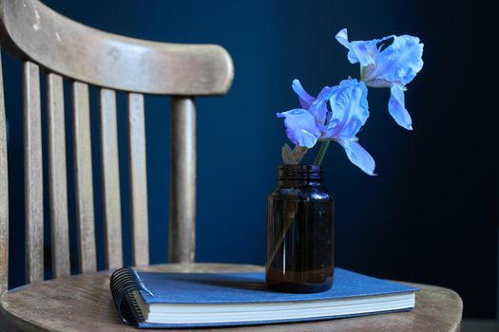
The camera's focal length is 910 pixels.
the brown glass bottle at (299, 231) grasp width	2.2 inches
the blue iris flower at (388, 67) max extent	4.0 inches
the blue notebook at (244, 299) length estimate	9.6 inches
estimated width of the light blue petal at (347, 109)	1.3 inches
longest extent of the brown glass bottle at (299, 231)	4.3 inches
